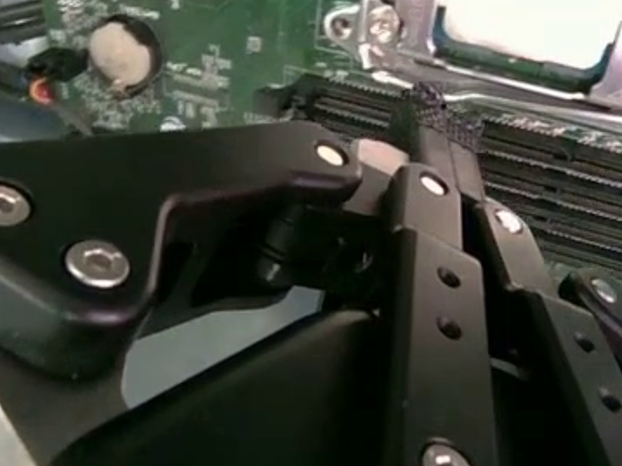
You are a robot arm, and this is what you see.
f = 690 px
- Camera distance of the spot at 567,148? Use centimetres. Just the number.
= 17.6
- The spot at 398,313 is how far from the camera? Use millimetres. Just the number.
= 81
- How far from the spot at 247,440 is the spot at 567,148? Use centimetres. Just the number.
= 13.8
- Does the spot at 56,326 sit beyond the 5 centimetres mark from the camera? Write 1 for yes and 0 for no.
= 1
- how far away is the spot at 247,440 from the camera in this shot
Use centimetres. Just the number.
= 6.8
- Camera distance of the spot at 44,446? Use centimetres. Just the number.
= 6.7
